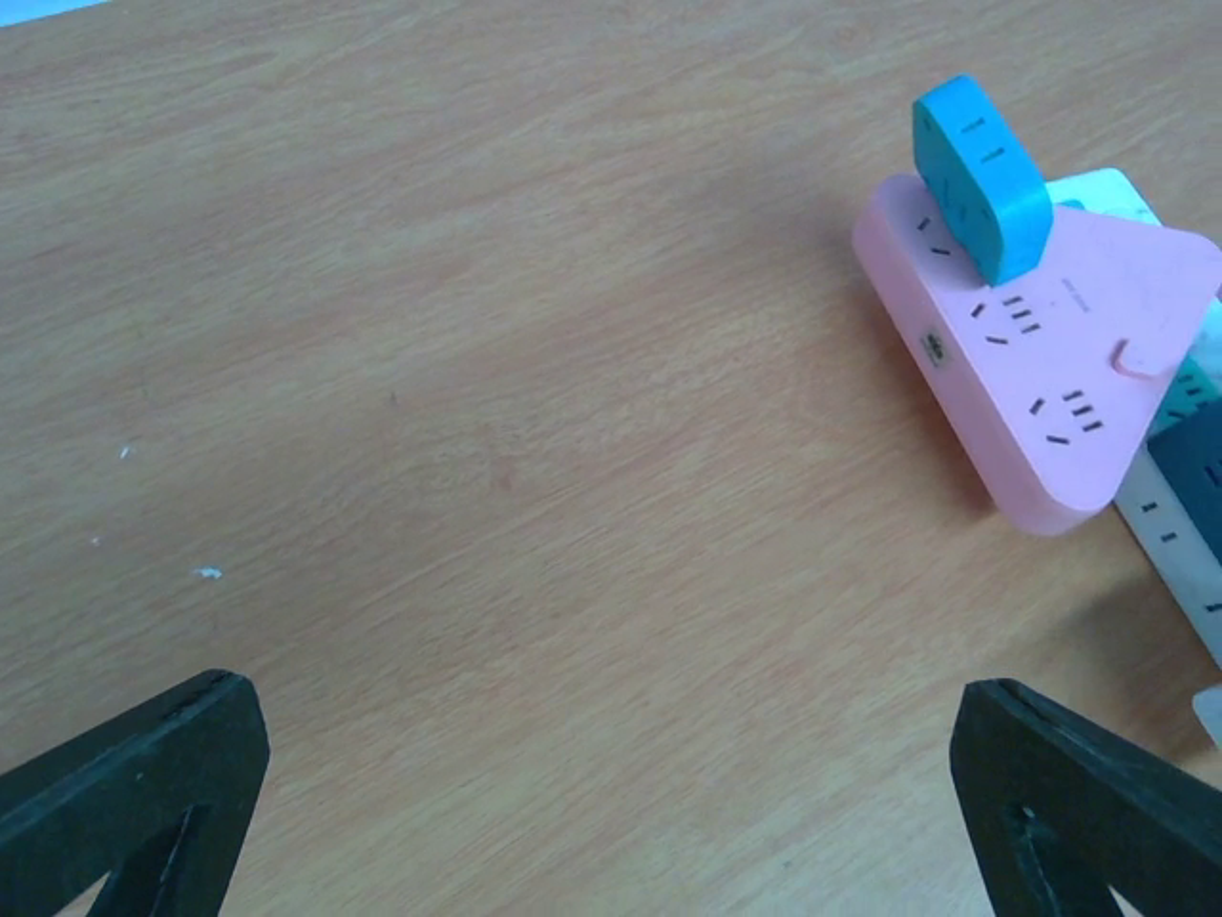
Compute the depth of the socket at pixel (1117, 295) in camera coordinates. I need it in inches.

About 10.8 inches

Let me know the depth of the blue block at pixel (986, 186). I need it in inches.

About 9.6 inches

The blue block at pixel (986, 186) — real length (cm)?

About 7.2 centimetres

